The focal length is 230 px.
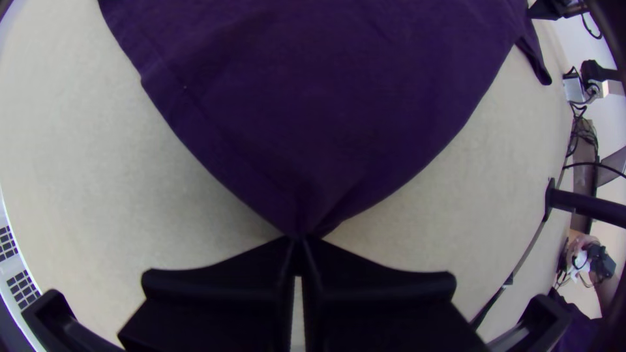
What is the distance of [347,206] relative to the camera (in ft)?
0.382

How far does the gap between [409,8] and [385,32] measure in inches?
1.54

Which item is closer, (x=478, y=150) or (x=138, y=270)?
(x=138, y=270)

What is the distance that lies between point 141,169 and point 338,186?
107 millimetres

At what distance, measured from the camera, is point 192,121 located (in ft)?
0.337

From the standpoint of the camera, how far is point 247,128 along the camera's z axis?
0.107 m

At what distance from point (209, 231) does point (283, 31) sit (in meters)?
0.115

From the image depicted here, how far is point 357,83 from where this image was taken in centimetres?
11.2

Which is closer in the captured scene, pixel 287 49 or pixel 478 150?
pixel 287 49

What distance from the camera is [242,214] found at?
0.366 ft

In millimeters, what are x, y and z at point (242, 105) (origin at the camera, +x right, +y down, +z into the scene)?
(-27, -37, 105)

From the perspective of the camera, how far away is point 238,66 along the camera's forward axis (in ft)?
0.336

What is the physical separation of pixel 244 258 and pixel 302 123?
0.072 metres

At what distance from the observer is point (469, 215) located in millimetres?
133

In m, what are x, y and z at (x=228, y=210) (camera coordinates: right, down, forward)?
(-0.035, 0.016, 0.110)

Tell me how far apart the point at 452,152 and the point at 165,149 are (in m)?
0.175

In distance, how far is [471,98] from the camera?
0.403ft

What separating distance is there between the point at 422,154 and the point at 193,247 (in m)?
0.143

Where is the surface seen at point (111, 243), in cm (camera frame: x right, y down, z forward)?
(-11.8, 4.0, 10.2)

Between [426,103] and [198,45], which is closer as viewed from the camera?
[198,45]

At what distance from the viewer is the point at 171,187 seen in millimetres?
105
